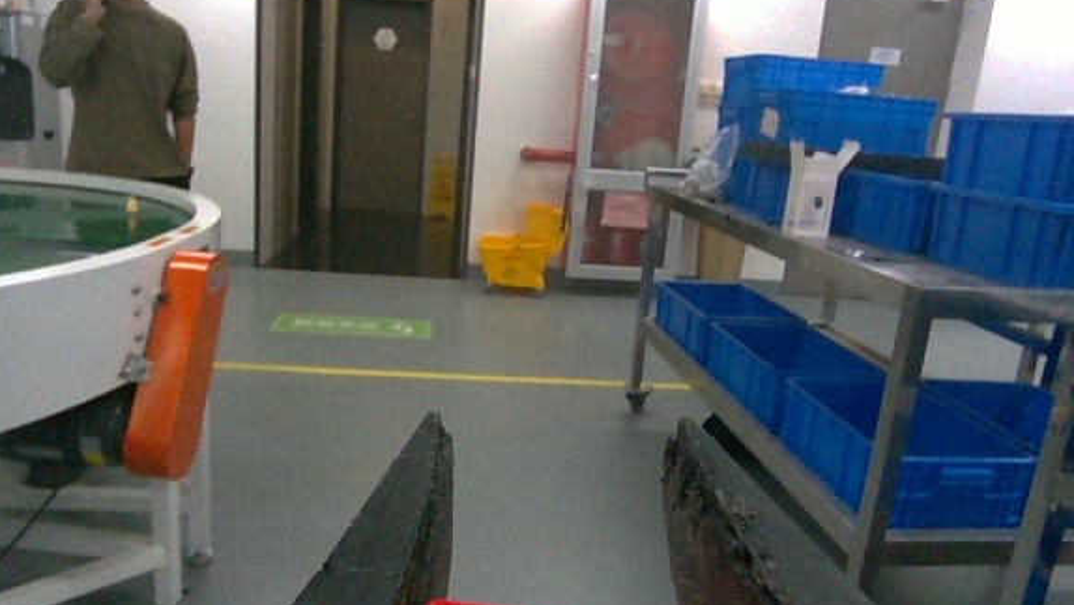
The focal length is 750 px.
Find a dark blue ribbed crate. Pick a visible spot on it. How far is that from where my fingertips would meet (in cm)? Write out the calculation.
Where the fingertips would meet: pixel (553, 444), depth ≈ 10.1 cm
Dark blue ribbed crate: pixel (1018, 154), depth ≈ 150.2 cm
Forward = object depth − fingertip depth = 150.2 − 10.1 = 140.1 cm
Right of the fingertips ≈ 106.8 cm
Down from the fingertips ≈ -26.8 cm
Total distance = √(forward² + right² + down²) = √(140.1² + 106.8² + (-26.8)²) = 178.2 cm
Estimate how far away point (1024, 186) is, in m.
1.483
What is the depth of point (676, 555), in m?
0.092
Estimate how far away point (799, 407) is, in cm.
179.3
